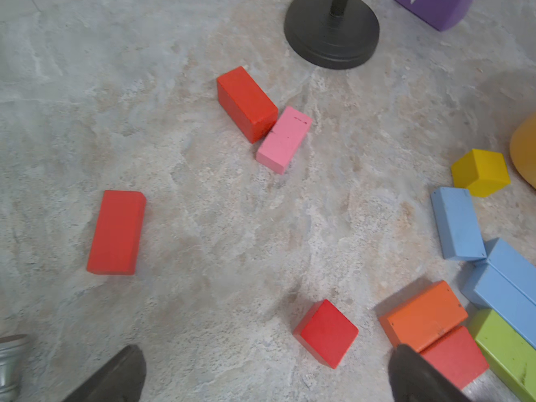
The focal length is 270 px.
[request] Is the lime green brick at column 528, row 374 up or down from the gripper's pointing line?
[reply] down
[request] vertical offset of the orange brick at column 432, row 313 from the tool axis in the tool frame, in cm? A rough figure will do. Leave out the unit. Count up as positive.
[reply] -7
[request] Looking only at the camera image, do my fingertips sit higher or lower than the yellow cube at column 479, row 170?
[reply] lower
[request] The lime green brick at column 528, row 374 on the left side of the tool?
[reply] no
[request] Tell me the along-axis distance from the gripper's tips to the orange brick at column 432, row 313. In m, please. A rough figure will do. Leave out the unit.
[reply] 0.08
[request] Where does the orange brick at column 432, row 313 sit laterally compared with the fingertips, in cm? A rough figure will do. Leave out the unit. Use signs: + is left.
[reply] -12
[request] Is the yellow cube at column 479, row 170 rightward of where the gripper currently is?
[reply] yes
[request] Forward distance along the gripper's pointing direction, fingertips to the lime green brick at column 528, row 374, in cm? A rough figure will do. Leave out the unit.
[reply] 6
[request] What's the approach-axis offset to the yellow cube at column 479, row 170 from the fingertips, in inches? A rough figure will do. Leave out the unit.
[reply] 6
